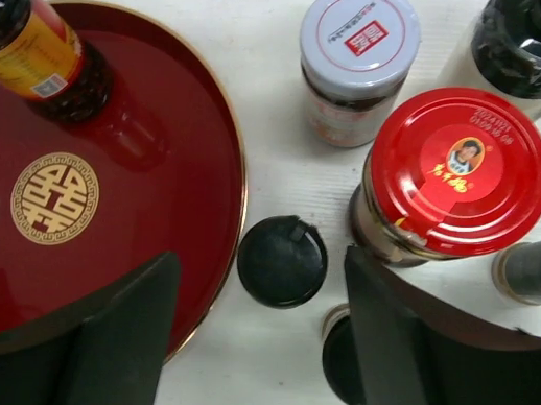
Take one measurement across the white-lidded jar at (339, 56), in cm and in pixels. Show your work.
Real span ≈ 5.7 cm
Opposite edges: (301, 39), (401, 84)
Span in the image = √((401 − 301)² + (84 − 39)²) = 110 px
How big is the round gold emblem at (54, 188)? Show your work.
Real span ≈ 7.0 cm
Opposite edges: (54, 152), (54, 243)
Span in the image = 243 − 152 = 91 px
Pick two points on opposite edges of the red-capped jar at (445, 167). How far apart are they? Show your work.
Real span ≈ 6.5 cm
Opposite edges: (433, 90), (460, 256)
Span in the image = √((460 − 433)² + (256 − 90)²) = 168 px
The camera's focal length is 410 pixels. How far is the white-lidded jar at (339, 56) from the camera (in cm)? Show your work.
Distance from the camera = focal length × real span / span in the image = 410 × 5.7 / 110 = 21.2 cm
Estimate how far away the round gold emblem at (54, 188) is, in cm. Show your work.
Distance from the camera = focal length × real span / span in the image = 410 × 7.0 / 91 = 31.5 cm
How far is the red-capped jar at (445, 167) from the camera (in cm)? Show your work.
Distance from the camera = focal length × real span / span in the image = 410 × 6.5 / 168 = 15.9 cm
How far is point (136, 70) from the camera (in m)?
0.32
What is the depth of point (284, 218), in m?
0.19
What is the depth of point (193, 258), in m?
0.29
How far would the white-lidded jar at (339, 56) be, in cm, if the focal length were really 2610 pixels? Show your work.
Distance from the camera = focal length × real span / span in the image = 2610 × 5.7 / 110 = 135.2 cm
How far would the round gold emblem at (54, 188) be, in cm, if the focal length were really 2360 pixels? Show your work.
Distance from the camera = focal length × real span / span in the image = 2360 × 7.0 / 91 = 181.5 cm
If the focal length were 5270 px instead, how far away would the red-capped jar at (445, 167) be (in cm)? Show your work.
Distance from the camera = focal length × real span / span in the image = 5270 × 6.5 / 168 = 203.9 cm
